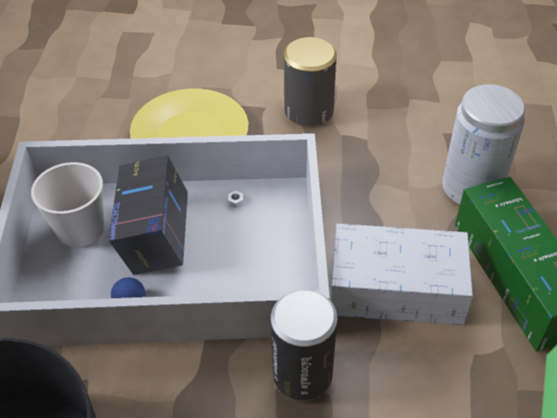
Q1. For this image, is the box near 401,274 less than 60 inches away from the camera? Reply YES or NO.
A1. YES

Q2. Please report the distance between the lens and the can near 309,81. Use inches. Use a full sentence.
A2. The distance between the camera and the can near 309,81 comes out to 41.1 inches.

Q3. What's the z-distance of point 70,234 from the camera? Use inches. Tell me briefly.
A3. Point 70,234 lies at roughly 36.9 inches from the camera.

